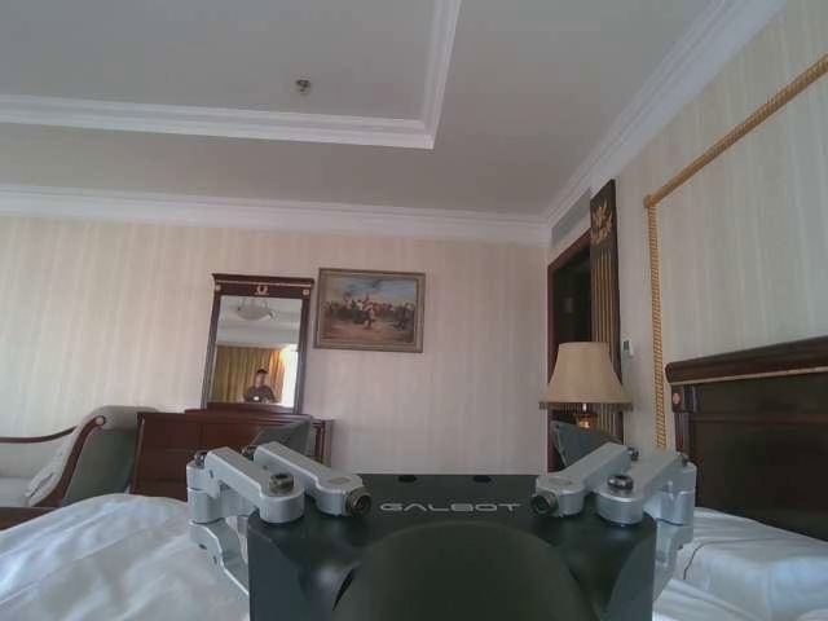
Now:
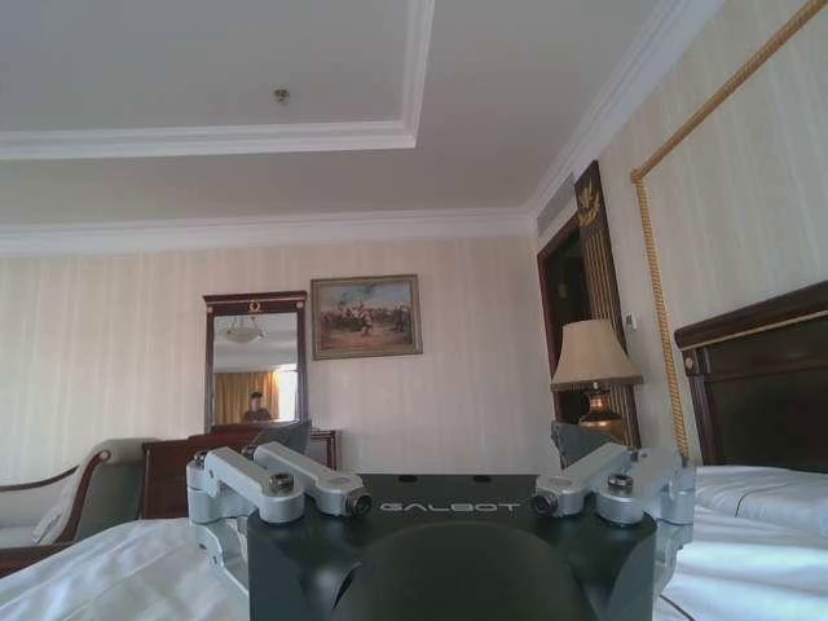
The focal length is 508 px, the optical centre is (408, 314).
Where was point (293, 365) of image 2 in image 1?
[296, 347]
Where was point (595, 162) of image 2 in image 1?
[612, 181]
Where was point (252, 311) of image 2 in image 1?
[259, 293]
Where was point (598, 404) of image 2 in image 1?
[585, 426]
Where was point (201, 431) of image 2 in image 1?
[197, 406]
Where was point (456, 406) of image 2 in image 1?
[449, 409]
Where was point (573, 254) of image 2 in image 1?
[583, 270]
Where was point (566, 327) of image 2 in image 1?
[561, 347]
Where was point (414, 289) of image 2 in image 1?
[421, 288]
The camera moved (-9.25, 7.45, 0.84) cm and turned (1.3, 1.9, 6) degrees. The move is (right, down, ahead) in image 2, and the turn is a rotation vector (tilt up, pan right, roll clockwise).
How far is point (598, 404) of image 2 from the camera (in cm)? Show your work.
In image 1: (585, 426)
Lens distortion: small
Without the rotation = (585, 426) rotated by (-1.3, -1.9, -6) degrees = (578, 419)
Shift in x = 578 - 598 = -20 px
Pixels from centre = 578 - 408 = 170 px
Depth = (focal length * move right - pixels from centre * move ahead) / shift = (508 * (-9.25) - 170 * 0.84) / (-20) = (-4699 - 142.8) / (-20) = -4841.8 / (-20) = 242.1 cm
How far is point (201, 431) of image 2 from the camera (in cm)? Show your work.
In image 1: (197, 406)
Lens distortion: small
Without the rotation = (197, 406) rotated by (-1.3, -1.9, -6) degrees = (188, 442)
Shift in x = 188 - 201 = -13 px
Pixels from centre = 188 - 408 = -220 px
Depth = (focal length * move right - pixels from centre * move ahead) / shift = (508 * (-9.25) - (-220) * 0.84) / (-13) = (-4699 - (-184.8)) / (-13) = -4514.2 / (-13) = 347.2 cm
